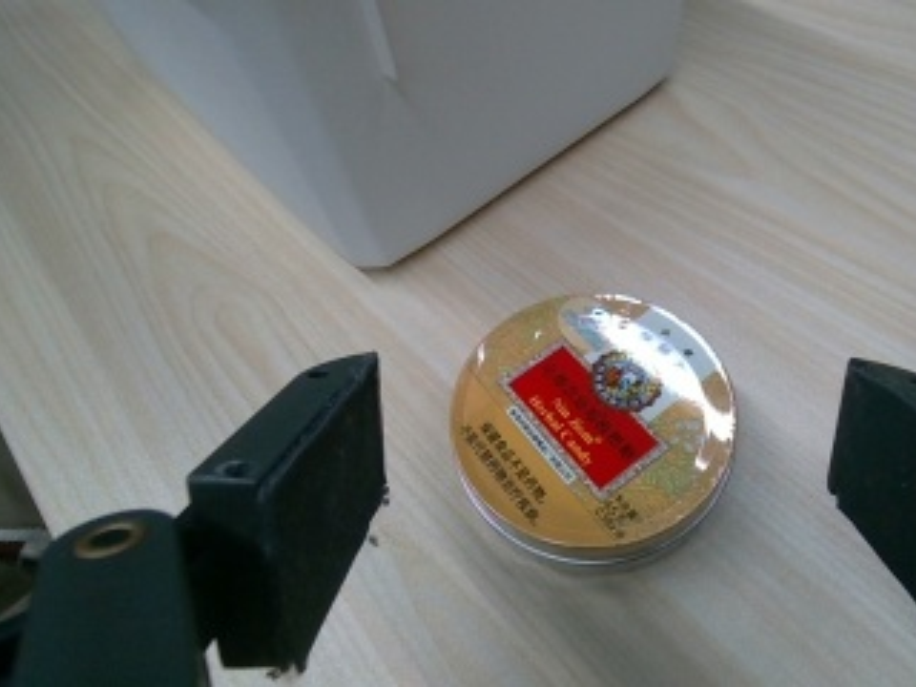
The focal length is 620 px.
The round gold candy tin @ (593, 410) is approximately 68 mm in width.
The distance between the lens and the round gold candy tin @ (593, 410) is 153 mm.
